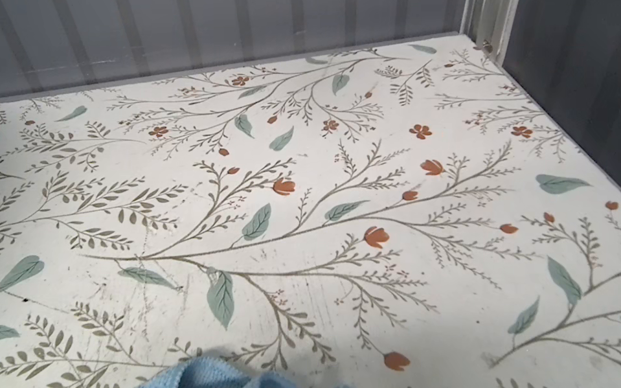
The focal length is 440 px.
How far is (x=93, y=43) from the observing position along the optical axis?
417mm

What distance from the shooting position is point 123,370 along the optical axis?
0.219 meters

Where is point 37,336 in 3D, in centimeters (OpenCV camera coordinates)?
(-14.7, 7.1, 23.3)

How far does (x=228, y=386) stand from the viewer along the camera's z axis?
19.7cm

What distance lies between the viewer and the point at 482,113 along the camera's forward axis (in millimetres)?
356

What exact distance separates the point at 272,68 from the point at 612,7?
0.279 metres

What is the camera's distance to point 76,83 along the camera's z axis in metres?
0.441

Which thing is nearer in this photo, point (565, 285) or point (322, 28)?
point (565, 285)

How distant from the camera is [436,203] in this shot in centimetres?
28.9

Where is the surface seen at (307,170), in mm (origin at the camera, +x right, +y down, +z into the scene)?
(-3, -17, 317)

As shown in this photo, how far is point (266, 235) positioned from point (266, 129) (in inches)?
4.19

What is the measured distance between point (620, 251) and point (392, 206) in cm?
13.1

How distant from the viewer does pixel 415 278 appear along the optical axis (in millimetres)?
250

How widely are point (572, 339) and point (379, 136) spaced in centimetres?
17.8

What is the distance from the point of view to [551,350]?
21.9 centimetres

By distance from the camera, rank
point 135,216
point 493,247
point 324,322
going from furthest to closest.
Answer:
1. point 135,216
2. point 493,247
3. point 324,322

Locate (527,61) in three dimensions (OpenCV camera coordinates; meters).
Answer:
(0.209, -0.120, 0.424)

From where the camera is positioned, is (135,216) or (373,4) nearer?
(135,216)

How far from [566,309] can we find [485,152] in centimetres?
12.3

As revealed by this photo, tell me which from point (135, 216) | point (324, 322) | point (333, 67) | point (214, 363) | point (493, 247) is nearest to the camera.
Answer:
point (214, 363)

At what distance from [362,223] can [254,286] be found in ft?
0.258

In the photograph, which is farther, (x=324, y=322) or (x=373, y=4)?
(x=373, y=4)

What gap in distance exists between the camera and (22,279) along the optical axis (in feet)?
0.852
